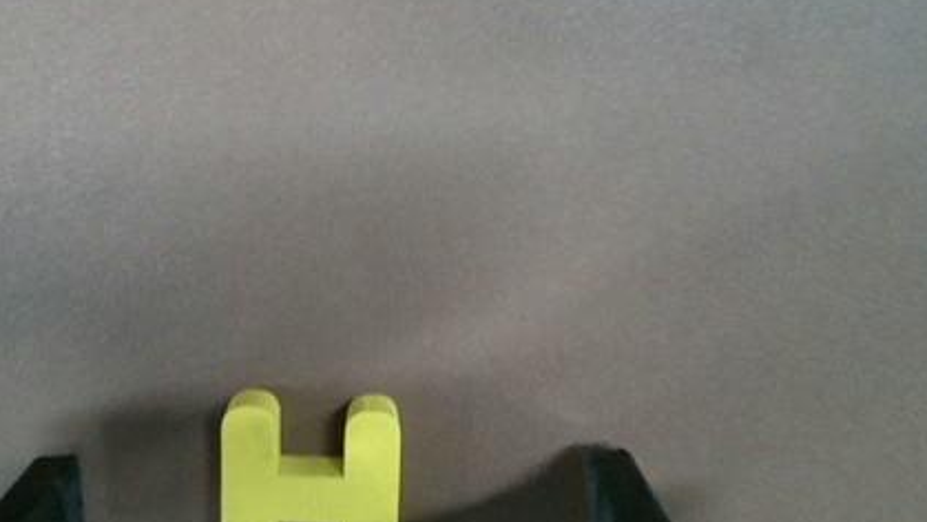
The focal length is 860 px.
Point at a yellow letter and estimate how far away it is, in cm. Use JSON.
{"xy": [271, 489], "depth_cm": 13.9}
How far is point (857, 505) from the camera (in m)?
0.145
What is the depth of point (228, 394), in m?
0.147
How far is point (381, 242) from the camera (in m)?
0.143
